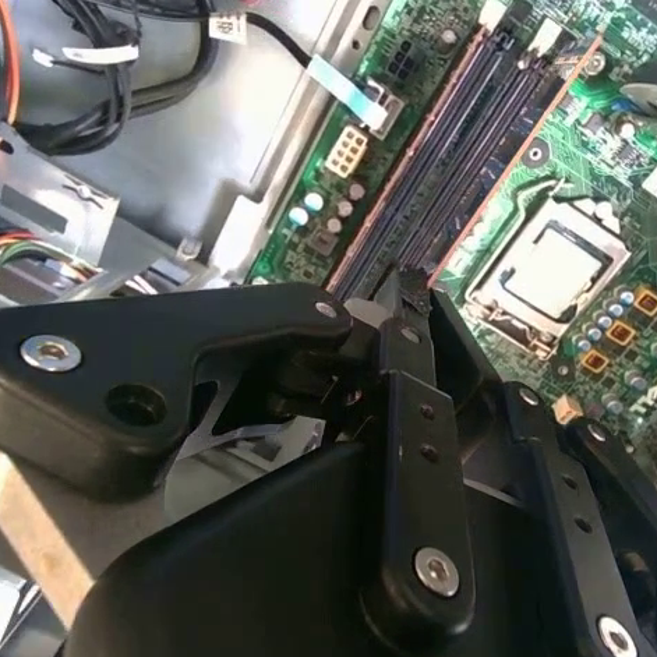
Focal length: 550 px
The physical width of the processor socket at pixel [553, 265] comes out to 7 centimetres.
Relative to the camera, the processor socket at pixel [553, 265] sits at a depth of 25 centimetres.
